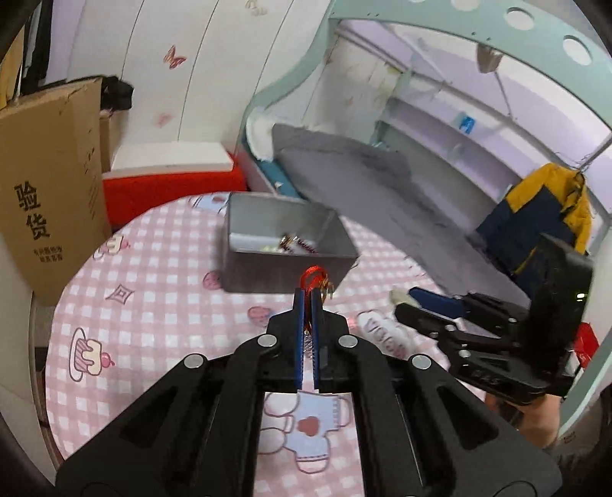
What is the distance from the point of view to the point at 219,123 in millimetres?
1202

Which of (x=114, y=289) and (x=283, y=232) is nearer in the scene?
(x=114, y=289)

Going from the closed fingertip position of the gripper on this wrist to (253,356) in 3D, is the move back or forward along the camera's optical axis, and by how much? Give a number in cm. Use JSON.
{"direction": "back", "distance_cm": 6.0}

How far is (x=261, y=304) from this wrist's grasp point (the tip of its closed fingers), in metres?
0.128

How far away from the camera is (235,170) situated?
45.89 inches

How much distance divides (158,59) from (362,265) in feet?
4.232

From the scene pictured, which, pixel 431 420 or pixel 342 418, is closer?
pixel 431 420

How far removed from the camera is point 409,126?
1597mm

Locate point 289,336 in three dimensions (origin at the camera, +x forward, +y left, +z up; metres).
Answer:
(0.083, 0.007, -0.038)

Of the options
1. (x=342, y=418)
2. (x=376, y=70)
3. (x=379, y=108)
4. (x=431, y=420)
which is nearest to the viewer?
(x=431, y=420)

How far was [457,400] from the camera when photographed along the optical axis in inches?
1.80

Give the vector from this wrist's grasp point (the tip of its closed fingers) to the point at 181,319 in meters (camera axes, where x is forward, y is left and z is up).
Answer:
(0.062, 0.120, -0.045)

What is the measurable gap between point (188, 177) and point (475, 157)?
1701mm

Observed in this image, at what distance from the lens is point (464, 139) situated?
126.0 centimetres

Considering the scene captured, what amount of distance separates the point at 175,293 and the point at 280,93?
1.365 m

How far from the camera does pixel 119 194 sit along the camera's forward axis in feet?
2.624

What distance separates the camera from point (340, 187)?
1035 mm

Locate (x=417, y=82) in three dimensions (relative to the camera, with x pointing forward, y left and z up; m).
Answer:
(1.472, -0.893, 1.247)

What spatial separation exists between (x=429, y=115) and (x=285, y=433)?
191.1 cm

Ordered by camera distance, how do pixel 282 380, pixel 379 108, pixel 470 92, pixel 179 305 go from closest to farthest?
pixel 282 380 → pixel 179 305 → pixel 470 92 → pixel 379 108

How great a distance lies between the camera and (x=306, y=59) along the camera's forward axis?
112.7 centimetres

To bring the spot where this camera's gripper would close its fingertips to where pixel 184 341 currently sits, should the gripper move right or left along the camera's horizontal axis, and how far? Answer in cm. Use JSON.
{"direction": "left", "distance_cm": 11.2}

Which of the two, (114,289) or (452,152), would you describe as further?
(452,152)

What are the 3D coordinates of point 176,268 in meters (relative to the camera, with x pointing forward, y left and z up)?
(0.232, 0.146, -0.036)

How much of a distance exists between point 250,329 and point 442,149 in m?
1.717

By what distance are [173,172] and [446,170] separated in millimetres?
1700

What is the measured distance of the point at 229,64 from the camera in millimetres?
970
